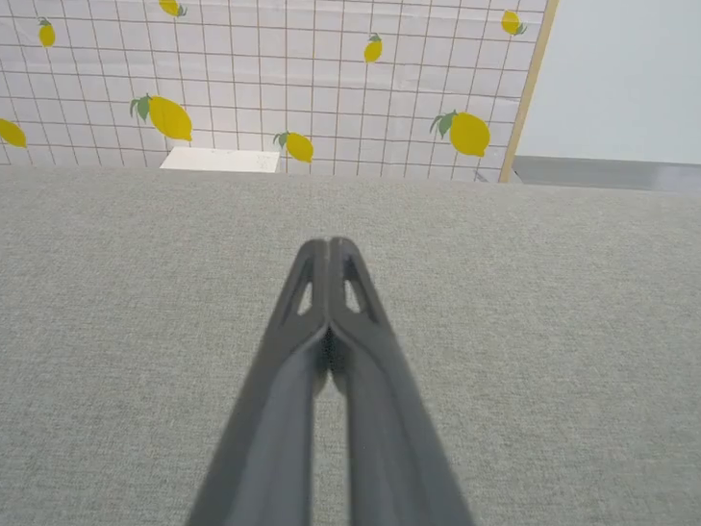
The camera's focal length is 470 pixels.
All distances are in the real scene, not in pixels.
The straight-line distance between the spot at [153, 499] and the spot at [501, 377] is eighteen centimetres.
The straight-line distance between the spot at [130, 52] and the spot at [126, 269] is sixty-nine centimetres.
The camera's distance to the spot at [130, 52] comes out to eighty-one centimetres.
